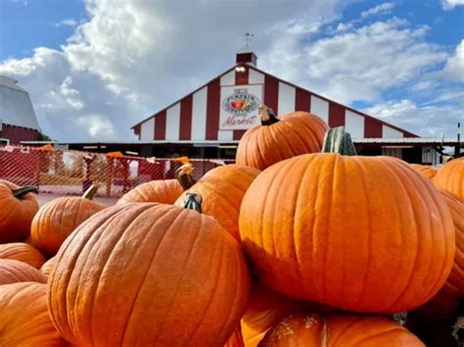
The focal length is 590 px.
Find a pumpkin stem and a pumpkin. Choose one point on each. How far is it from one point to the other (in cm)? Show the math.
Pumpkin stem: pixel (339, 142), depth ≈ 102.2 cm
Pumpkin: pixel (348, 231), depth ≈ 96.7 cm
Offset in the image plane ≈ 14.9 cm
Depth offset = 102.2 - 96.7 = 5.5 cm
Distance = √(offset in the image plane² + depth offset²) = √(14.9² + 5.5²) = 15.9 cm
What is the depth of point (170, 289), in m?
0.960
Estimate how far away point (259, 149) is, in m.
1.110
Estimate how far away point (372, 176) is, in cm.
97.9
